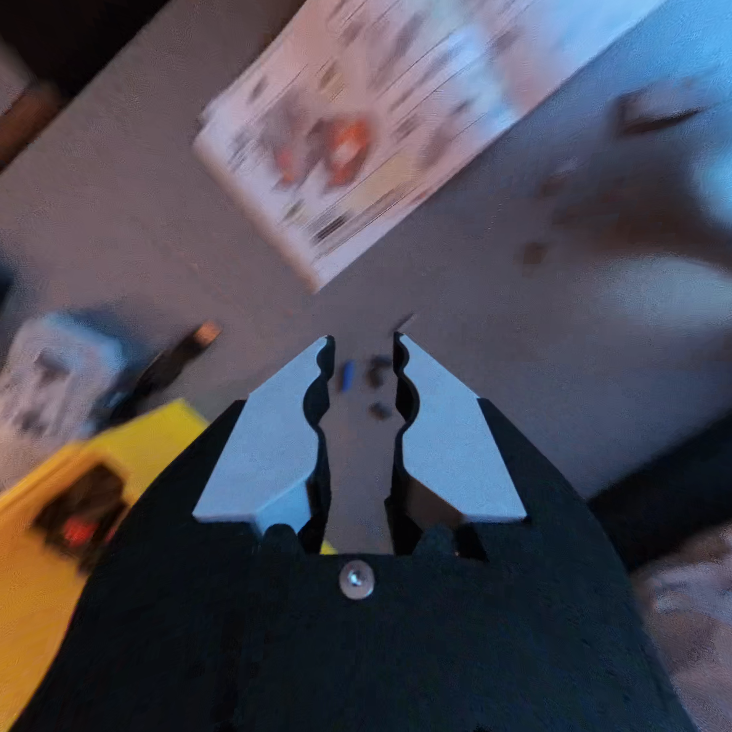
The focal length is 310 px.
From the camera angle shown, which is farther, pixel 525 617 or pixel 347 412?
pixel 347 412

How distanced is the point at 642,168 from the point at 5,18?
43.0 cm

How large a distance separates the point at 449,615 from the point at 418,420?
4.6cm

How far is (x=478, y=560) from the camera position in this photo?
0.189 ft

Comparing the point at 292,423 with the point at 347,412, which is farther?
the point at 347,412

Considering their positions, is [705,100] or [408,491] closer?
[408,491]

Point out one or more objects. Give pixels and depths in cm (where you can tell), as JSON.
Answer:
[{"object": "table", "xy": [455, 317], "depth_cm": 24.8}, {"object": "yellow bin", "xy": [59, 495]}, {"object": "small blue pin", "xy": [347, 376], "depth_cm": 25.2}, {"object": "open instruction booklet", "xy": [356, 138], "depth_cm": 20.7}]

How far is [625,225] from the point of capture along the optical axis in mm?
237

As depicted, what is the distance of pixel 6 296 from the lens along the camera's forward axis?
225 mm

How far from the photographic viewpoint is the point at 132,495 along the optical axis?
0.160 metres

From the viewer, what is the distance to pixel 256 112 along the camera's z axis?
20.3 cm

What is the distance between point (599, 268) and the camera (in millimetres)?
244

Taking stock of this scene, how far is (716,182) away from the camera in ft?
0.765

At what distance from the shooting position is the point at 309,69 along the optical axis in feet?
0.638

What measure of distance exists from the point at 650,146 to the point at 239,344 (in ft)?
1.121

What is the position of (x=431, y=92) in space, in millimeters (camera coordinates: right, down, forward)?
(41, -171, 192)

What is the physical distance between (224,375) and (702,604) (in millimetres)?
414

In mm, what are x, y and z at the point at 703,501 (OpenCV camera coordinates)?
(306, 123, 279)
